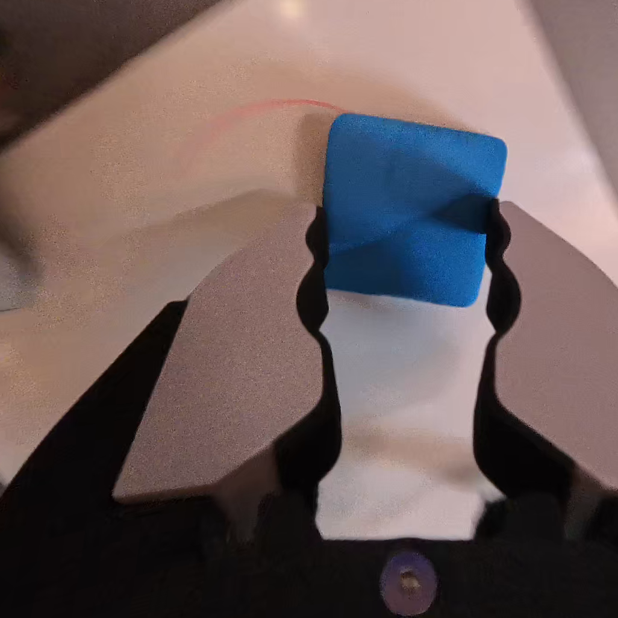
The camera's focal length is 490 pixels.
- Not the pixel distance, the real one: how far is the spot at [517, 412] from the spot at [162, 14]? Measure in metres. Answer in JSON.
- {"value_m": 0.145}
- Not the pixel distance, the real one: how far is the spot at [264, 211] from the spot at [406, 180]? Measure in metres. Answer in JSON.
- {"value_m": 0.051}
- Not the pixel distance, the real one: how far is the spot at [353, 246] from the spot at [118, 125]? Measure in metres. Answer in JSON.
- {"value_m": 0.082}
- What depth would a depth sensor at the camera report for the spot at [162, 14]? Measure in metres. Answer in JSON.
- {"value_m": 0.143}
- At what distance from the camera does the spot at [406, 180] appear? Measure in metres. Answer in JSON.
- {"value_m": 0.127}
- which one is more distant the spot at [264, 211] or the spot at [353, 246]
Answer in JSON.
- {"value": "spot at [264, 211]"}
- the depth at the spot at [118, 125]? Measure in metres. Answer in JSON.
- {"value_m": 0.157}
- For this image, determine the depth of the spot at [182, 473]. Measure in metres. Answer in JSON.
- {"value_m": 0.072}
